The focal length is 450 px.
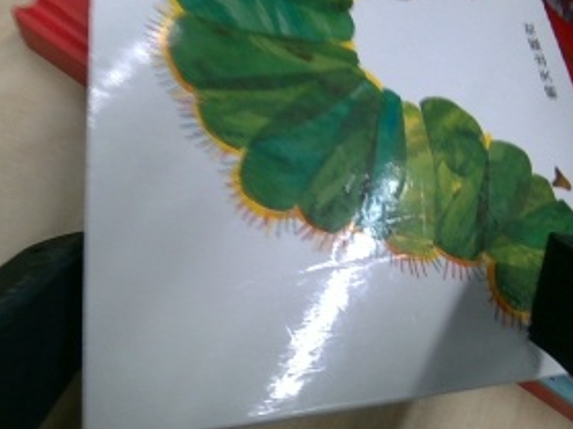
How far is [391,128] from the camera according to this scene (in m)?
0.103

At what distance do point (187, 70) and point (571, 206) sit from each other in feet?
0.321

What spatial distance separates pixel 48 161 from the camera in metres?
0.103

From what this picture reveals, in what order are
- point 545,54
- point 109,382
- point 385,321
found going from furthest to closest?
1. point 545,54
2. point 385,321
3. point 109,382

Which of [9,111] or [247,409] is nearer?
[247,409]

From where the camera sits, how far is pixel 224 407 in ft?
0.228

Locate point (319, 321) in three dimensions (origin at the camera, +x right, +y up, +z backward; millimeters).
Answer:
(6, -19, -78)

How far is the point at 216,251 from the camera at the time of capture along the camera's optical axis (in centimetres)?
7.6

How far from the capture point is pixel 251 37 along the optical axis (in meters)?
0.099

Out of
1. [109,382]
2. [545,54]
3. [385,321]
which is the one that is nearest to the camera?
[109,382]

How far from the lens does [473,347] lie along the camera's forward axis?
93 millimetres

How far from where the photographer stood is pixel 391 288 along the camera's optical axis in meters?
0.091

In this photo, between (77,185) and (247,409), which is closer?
(247,409)

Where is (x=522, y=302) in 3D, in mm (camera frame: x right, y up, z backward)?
(51, -19, -98)

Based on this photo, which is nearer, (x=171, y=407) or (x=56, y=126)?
(x=171, y=407)

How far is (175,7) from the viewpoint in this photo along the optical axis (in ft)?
0.289

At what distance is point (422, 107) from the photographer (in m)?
0.108

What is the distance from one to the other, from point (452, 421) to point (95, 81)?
11.5 cm

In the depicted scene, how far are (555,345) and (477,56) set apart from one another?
0.076m

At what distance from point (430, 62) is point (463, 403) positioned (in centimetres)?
8.9

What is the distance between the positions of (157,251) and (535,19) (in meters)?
0.128

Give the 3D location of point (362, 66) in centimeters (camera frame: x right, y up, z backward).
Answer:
(1.8, 3.5, -10.6)
